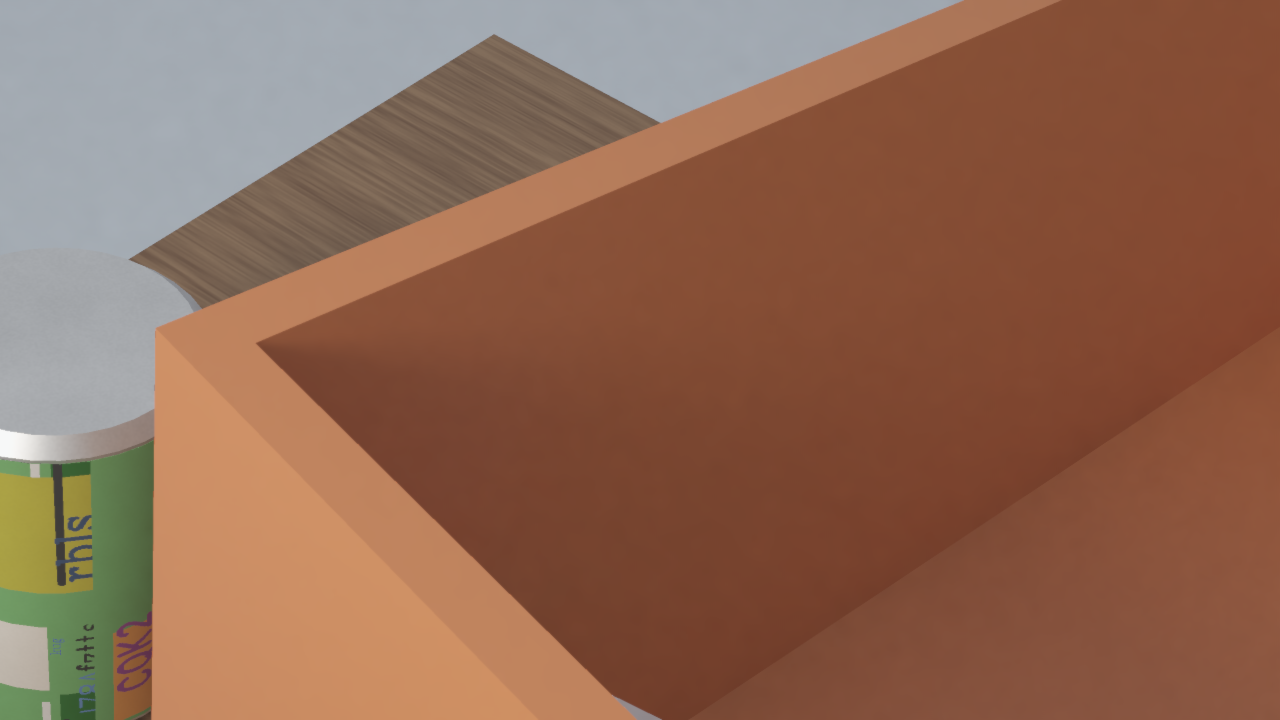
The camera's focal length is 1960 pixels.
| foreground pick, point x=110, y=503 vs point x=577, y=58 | Point x=110, y=503. |
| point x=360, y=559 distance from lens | 0.288 meters. |
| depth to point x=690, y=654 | 0.519 meters. |
